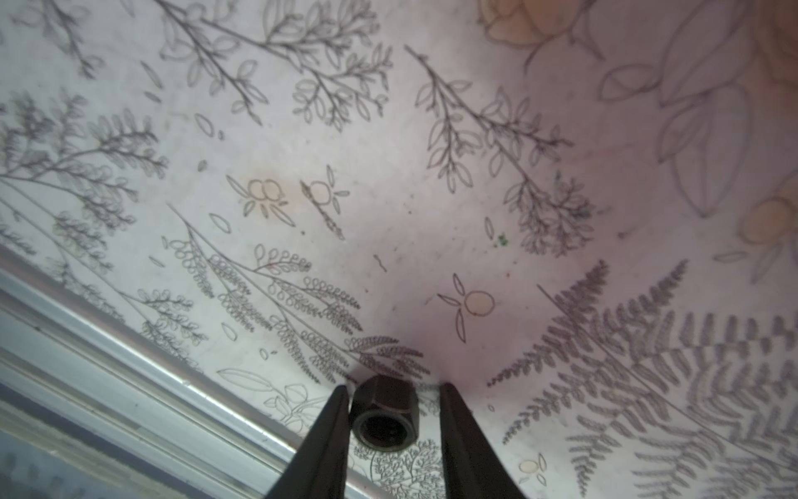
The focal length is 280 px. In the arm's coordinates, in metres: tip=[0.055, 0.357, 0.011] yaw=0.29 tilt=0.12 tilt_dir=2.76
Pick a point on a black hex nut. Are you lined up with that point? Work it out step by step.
Black hex nut: at (383, 414)
Where the gripper would land: (396, 404)
Error right in the picture ≈ -0.004 m
Error up in the picture ≈ 0.002 m
Picture right, in the arm's axes = (cos(yaw), sin(yaw)) = (cos(0.29), sin(0.29)) = (0.958, 0.286)
Picture up, in the arm's axes = (-sin(yaw), cos(yaw)) = (-0.286, 0.958)
Move = error right × picture right + error up × picture up = -0.004 × (0.958, 0.286) + 0.002 × (-0.286, 0.958) = (-0.004, 0.001) m
Goal = tip + move = (0.055, 0.357) + (-0.004, 0.001) = (0.051, 0.358) m
Distance to move = √((-0.004)² + 0.001²) = 0.004 m
Lined up (within 0.02 m)? 0.004 < 0.02, so yes
